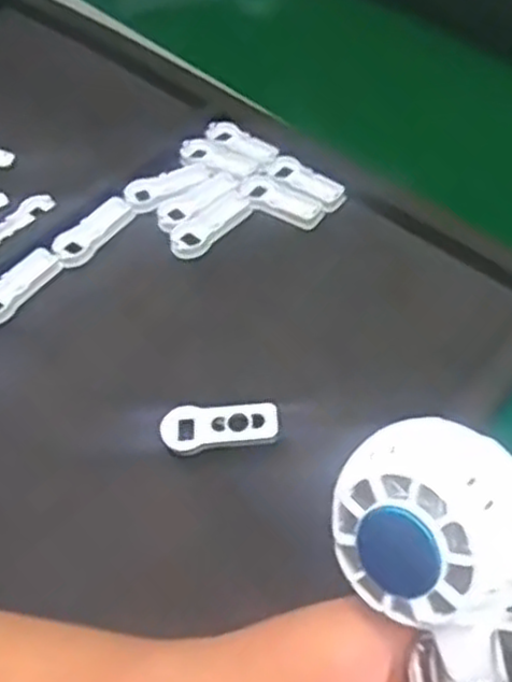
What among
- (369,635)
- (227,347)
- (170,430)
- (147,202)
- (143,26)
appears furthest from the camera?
(143,26)

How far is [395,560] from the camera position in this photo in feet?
0.80

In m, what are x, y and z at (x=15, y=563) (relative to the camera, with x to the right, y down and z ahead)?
(-0.107, 0.099, 0.371)

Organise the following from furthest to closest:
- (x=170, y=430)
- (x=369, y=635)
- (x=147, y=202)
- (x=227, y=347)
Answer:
1. (x=147, y=202)
2. (x=227, y=347)
3. (x=170, y=430)
4. (x=369, y=635)

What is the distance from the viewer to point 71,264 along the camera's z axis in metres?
0.48

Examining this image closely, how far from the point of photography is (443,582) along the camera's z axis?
237 millimetres

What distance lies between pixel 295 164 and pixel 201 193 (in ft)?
0.22

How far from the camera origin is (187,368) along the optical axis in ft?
1.43

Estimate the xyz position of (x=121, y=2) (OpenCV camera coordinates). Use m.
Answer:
(-0.122, -0.305, 0.698)

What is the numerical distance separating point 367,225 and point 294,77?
424 mm

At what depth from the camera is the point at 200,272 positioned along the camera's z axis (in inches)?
18.39

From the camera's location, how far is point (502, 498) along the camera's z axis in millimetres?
240

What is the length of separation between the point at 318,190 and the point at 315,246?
46 mm

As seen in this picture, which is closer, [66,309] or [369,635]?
[369,635]

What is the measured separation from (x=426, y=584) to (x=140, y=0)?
2.042ft

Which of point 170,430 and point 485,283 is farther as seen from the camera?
point 485,283

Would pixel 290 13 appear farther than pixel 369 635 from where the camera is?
Yes

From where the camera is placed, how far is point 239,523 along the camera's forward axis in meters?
0.39

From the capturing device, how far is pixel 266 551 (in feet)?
1.28

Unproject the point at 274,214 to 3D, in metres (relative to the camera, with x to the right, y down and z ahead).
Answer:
(0.012, -0.079, 0.487)

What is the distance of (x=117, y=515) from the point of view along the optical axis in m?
0.39

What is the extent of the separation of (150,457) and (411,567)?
0.18 meters
